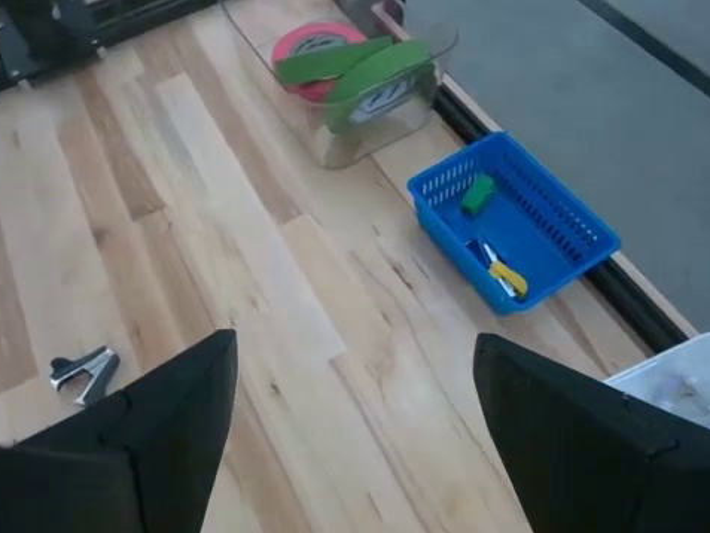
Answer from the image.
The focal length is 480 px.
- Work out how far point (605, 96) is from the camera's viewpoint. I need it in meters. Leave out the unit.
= 1.756
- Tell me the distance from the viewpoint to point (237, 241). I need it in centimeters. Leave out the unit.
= 48.6
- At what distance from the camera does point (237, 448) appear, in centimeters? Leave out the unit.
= 39.5
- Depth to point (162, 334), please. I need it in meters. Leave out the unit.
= 0.440
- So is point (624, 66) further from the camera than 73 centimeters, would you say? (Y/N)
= Y
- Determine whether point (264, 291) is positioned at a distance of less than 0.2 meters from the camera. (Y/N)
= N
